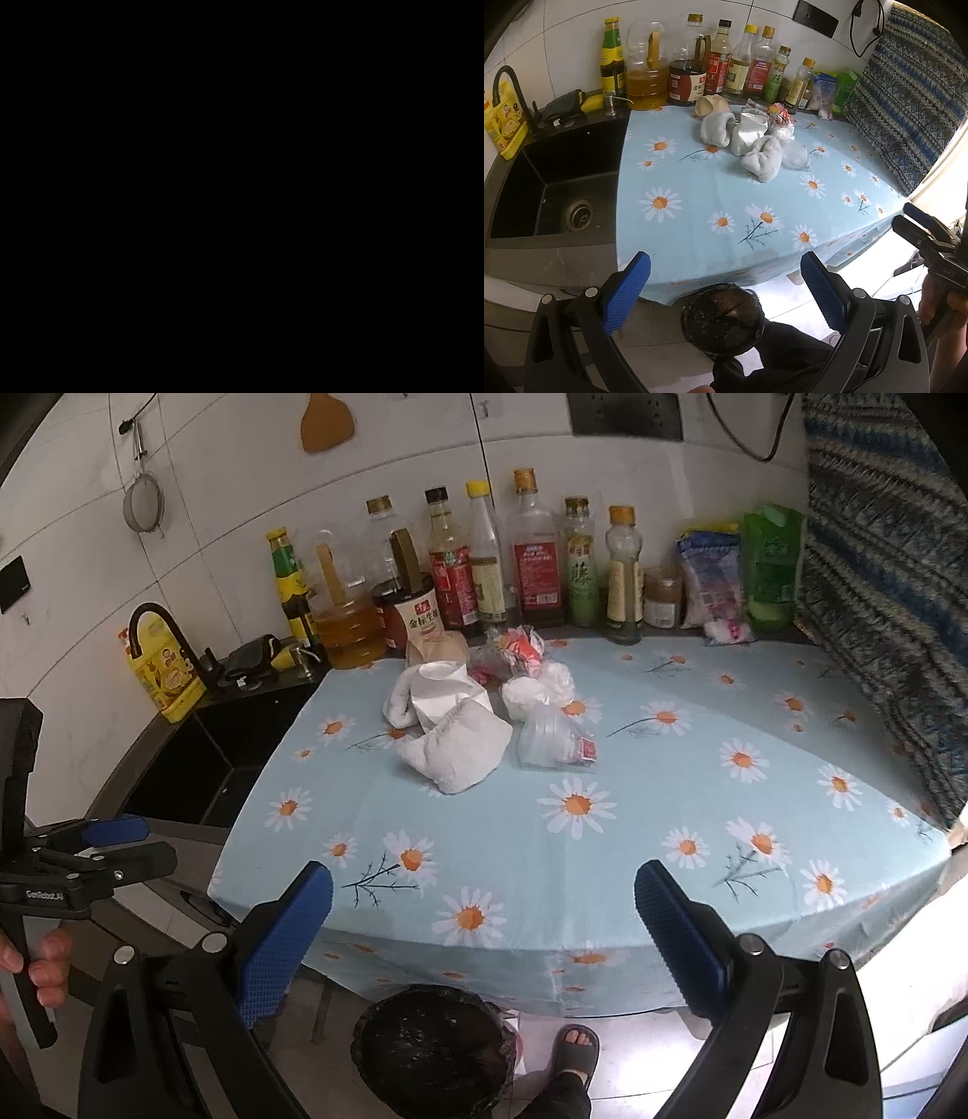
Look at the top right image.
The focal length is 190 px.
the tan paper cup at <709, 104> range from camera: 38.6 cm.
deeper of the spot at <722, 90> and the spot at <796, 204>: The spot at <722, 90>.
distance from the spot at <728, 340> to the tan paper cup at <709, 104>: 69.9 cm.
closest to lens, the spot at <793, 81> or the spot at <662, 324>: The spot at <793, 81>.
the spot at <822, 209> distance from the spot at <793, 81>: 39.5 cm.
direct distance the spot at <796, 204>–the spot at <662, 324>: 96.9 cm.
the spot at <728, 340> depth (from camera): 50.4 cm.
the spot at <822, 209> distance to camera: 34.0 cm.
